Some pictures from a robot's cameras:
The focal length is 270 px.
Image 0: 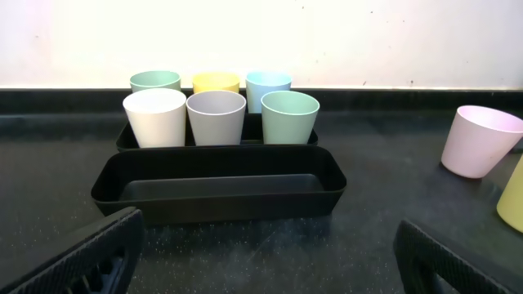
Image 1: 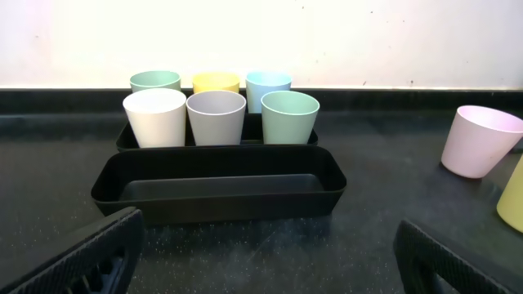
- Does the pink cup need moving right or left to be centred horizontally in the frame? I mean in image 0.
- left
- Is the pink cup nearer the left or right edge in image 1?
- right
